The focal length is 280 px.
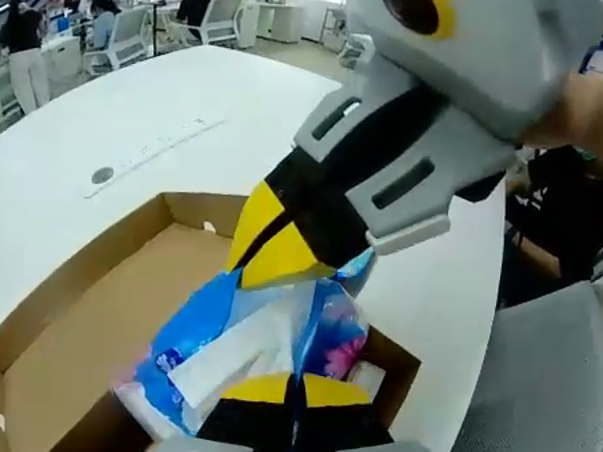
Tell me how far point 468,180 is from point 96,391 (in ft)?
0.744

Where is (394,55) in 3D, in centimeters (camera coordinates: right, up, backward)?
(3.8, 7.0, -9.5)

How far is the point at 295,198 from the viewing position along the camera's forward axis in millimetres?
113

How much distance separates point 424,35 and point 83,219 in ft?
1.364

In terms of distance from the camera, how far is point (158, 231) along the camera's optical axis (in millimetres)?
289

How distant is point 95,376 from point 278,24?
474.4cm

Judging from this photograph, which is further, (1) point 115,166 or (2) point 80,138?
(2) point 80,138

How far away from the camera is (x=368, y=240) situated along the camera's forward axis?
9.9 cm

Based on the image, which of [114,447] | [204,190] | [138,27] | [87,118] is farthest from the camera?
[138,27]

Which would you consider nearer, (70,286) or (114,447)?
(114,447)

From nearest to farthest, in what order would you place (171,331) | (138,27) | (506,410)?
(171,331)
(506,410)
(138,27)

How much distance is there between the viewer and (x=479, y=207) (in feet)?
1.573

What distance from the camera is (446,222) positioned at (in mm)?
88

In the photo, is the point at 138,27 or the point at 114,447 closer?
the point at 114,447

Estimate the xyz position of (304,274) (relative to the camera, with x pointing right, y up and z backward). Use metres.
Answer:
(0.001, -0.019, -0.109)

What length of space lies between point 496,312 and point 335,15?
467.3cm

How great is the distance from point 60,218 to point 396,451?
45.1 centimetres

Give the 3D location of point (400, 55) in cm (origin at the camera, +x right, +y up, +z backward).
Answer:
(3.9, 6.7, -9.0)

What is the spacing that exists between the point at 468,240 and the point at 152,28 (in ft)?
12.494

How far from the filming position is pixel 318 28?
3748mm

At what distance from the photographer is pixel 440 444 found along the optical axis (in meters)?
0.197

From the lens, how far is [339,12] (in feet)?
11.197

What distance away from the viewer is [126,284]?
21.8cm
